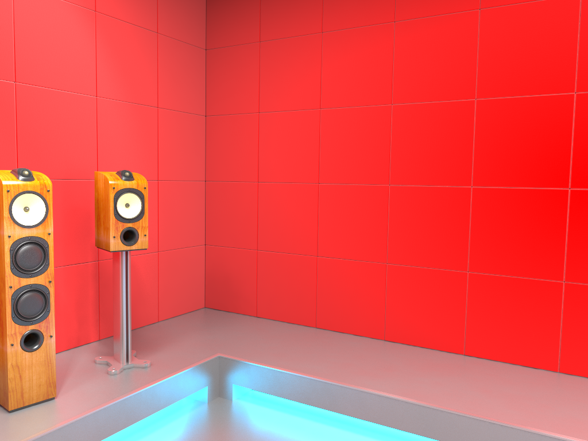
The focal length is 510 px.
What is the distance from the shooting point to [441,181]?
304 cm

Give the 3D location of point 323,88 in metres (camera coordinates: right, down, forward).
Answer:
(0.20, -0.88, 3.40)

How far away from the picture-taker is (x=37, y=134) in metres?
2.76

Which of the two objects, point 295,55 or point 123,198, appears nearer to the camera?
point 123,198

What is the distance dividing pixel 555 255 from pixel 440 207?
0.67 metres

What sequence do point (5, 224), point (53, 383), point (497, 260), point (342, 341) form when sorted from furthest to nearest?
point (342, 341)
point (497, 260)
point (53, 383)
point (5, 224)

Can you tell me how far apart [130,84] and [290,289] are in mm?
1749

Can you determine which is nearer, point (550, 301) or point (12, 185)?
point (12, 185)

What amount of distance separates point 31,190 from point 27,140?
0.67 metres

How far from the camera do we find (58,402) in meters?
2.30

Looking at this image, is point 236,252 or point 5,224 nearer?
point 5,224

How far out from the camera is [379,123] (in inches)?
126

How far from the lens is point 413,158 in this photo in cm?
312

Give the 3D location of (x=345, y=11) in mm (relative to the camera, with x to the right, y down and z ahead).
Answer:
(332, -1347, 3285)

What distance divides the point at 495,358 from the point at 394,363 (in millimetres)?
598

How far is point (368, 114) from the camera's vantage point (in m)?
3.24

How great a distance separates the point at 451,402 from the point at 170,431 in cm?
139

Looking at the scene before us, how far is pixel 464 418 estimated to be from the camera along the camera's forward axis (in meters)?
2.26

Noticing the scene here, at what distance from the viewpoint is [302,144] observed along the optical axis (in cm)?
350

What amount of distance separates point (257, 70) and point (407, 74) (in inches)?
44.0

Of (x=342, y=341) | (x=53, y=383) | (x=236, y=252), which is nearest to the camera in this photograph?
(x=53, y=383)

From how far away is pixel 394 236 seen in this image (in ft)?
10.5

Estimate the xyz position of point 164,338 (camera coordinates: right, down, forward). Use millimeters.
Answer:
(-826, 752, 3247)
